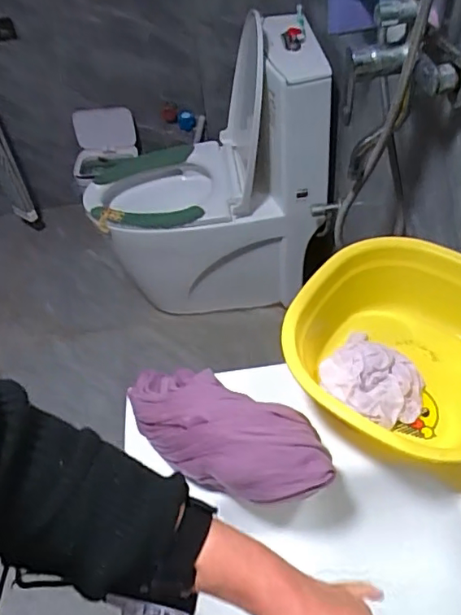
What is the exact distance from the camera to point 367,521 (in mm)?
600

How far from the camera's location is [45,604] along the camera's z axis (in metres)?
1.229

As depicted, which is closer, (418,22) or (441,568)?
(441,568)

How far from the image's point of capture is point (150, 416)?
57.2 centimetres

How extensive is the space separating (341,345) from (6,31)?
1344 millimetres

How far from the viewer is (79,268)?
74.21 inches

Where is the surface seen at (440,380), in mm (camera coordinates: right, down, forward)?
(247, 85, 645)

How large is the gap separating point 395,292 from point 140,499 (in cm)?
43.9

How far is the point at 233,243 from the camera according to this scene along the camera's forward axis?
1.501 m

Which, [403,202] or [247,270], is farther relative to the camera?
[247,270]

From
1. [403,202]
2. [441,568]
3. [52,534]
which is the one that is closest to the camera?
[52,534]

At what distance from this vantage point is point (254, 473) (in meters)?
0.520

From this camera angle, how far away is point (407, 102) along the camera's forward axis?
759mm

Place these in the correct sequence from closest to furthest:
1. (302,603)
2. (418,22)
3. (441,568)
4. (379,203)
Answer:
(302,603)
(441,568)
(418,22)
(379,203)

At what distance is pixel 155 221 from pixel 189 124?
0.480 m

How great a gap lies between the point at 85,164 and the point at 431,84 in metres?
1.359

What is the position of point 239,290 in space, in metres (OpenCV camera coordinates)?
(0.027, -0.053, 1.652)

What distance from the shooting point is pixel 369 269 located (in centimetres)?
68.0

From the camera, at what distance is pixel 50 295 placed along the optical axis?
180.0cm

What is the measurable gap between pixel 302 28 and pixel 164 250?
2.110ft

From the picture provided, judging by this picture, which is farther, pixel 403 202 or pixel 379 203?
pixel 379 203

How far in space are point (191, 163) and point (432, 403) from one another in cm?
113.2

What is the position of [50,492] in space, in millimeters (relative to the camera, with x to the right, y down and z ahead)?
(-112, 115, 349)
